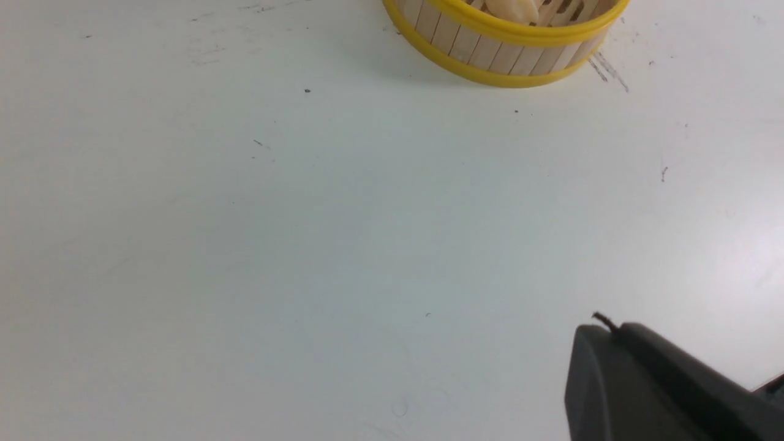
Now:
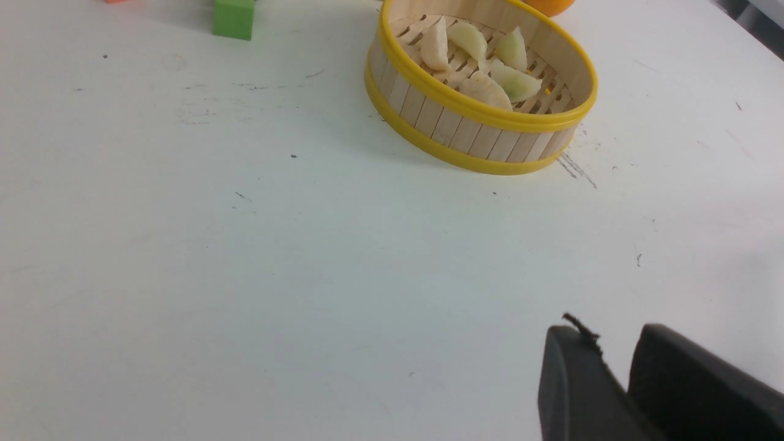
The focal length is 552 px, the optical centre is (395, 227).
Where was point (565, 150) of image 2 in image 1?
[598, 48]
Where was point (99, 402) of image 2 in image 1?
[157, 360]
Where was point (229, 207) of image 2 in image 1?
[248, 158]
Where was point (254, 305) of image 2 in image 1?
[280, 259]
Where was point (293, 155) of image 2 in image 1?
[306, 90]
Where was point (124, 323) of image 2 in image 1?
[168, 287]
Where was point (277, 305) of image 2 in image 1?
[301, 257]
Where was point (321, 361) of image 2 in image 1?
[345, 309]
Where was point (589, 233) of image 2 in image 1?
[614, 148]
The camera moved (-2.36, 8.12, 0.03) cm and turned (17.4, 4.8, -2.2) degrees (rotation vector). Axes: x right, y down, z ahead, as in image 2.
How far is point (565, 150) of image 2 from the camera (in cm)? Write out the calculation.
Match in image 1: (598, 48)
Lens distortion: small
Without the rotation = (598, 48) rotated by (-17.4, -4.8, 2.2) degrees = (542, 230)
Shift in y = 230 - 150 = 80 px
Pixels from centre = 230 - 227 = 3 px
Depth = (focal length × move down - pixels from centre × move ahead) / shift = (552 × 8.12 - 3 × 0.03) / 80 = (4482.24 - 0.09) / 80 = 4482.15 / 80 = 56.0 cm
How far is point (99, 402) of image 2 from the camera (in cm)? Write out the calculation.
Match in image 1: (157, 360)
Lens distortion: small
Without the rotation = (157, 360) rotated by (-17.4, -4.8, 2.2) degrees = (53, 557)
Shift in y = 557 - 402 = 155 px
Pixels from centre = 557 - 227 = 330 px
Depth = (focal length × move down - pixels from centre × move ahead) / shift = (552 × 8.12 - 330 × 0.03) / 155 = (4482.24 - 9.9) / 155 = 4472.34 / 155 = 28.9 cm
